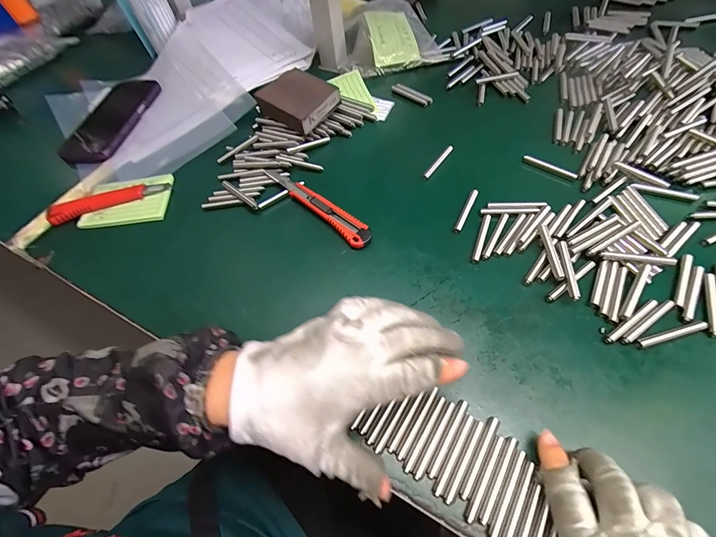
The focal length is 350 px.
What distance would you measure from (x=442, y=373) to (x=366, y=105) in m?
0.379

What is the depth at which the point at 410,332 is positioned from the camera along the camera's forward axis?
23.7 cm

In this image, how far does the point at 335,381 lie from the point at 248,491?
0.274 m

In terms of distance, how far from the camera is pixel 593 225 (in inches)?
13.28

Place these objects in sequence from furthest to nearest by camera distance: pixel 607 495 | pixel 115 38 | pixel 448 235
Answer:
1. pixel 115 38
2. pixel 448 235
3. pixel 607 495

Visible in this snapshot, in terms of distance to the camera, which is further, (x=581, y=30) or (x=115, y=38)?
(x=115, y=38)

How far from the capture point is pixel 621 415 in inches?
10.26

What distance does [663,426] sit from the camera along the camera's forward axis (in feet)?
0.843

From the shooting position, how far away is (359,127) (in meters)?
0.458

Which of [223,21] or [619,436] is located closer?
[619,436]

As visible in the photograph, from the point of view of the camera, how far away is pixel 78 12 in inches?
27.13

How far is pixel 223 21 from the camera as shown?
1.945 ft

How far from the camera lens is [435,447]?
0.253 m

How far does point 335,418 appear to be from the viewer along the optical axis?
211 mm

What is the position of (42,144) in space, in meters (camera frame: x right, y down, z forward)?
(-0.750, -0.293, 0.842)

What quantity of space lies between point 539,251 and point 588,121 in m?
0.202

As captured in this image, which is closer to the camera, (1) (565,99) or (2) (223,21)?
(1) (565,99)

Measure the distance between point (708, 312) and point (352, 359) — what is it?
0.976 feet

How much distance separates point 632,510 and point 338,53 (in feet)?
1.921

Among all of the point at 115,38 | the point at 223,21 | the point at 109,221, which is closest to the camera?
the point at 109,221

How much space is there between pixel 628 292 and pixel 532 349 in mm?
97

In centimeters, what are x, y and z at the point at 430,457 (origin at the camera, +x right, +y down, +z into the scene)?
(5.1, 13.3, 25.0)

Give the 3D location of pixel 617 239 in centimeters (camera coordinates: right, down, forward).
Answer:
(23.9, -2.7, 32.6)
